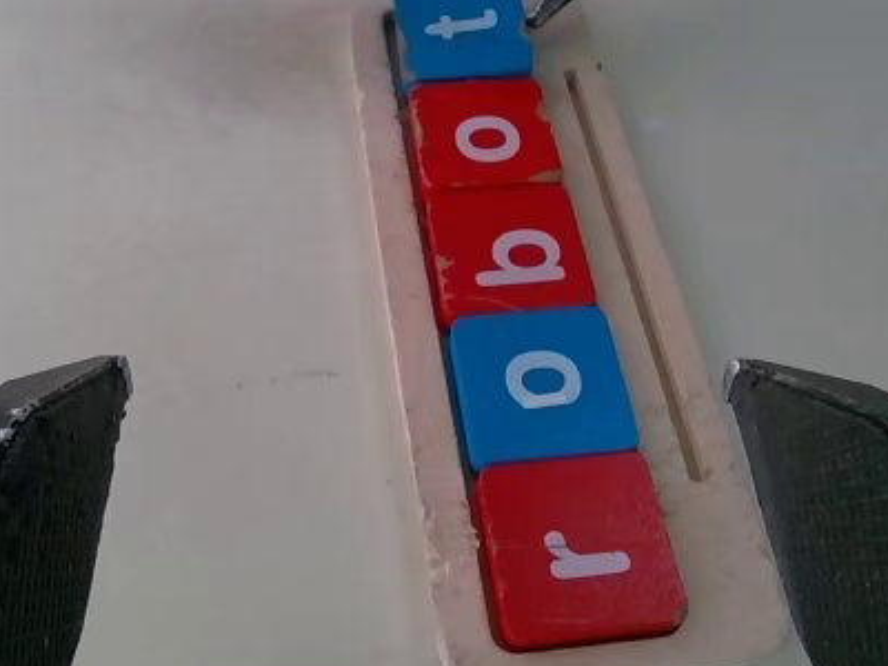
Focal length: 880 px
Operator: Grasp planning: width of the red tile near (x=580, y=562)?
[1] 32 millimetres [2] 16 millimetres [3] 121 millimetres [4] 62 millimetres
Robot: 1
